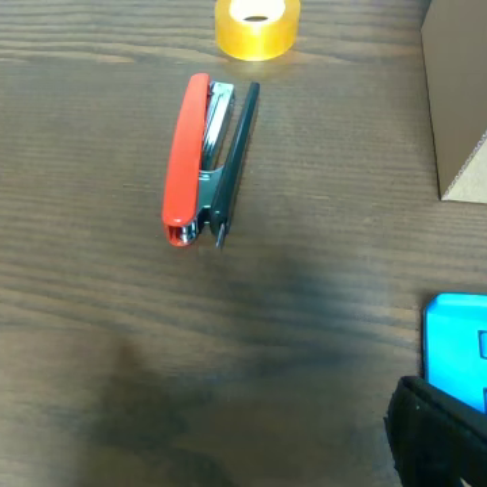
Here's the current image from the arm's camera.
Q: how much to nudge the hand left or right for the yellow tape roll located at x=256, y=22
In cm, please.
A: right: 4.4 centimetres
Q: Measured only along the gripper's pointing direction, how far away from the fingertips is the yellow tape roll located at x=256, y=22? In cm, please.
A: around 21.4 centimetres
